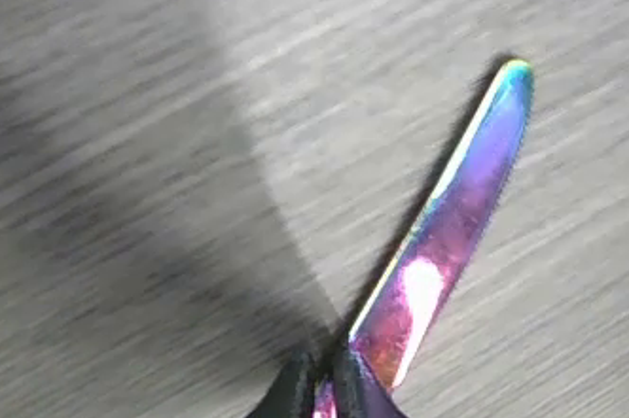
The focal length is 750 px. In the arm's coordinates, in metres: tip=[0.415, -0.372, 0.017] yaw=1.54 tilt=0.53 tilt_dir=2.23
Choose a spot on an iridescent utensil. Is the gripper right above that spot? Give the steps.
Iridescent utensil: pixel (419, 278)
Spot straight below the gripper: (324, 351)
Gap right in the image ≈ 0.021 m
Gap up in the image ≈ 0.014 m
Image right, in the arm's axes = (cos(yaw), sin(yaw)) = (cos(1.54), sin(1.54)) = (0.031, 1.000)
Image up, in the arm's axes = (-sin(yaw), cos(yaw)) = (-1.000, 0.031)
Move = gap right × image right + gap up × image up = 0.021 × (0.031, 1.000) + 0.014 × (-1.000, 0.031) = (-0.013, 0.021) m
New position = tip + move = (0.415, -0.372) + (-0.013, 0.021) = (0.402, -0.351) m
Distance to move = √((-0.013)² + 0.021²) = 0.025 m
Lined up (within 0.02 m)? 0.025 ≥ 0.02, so no
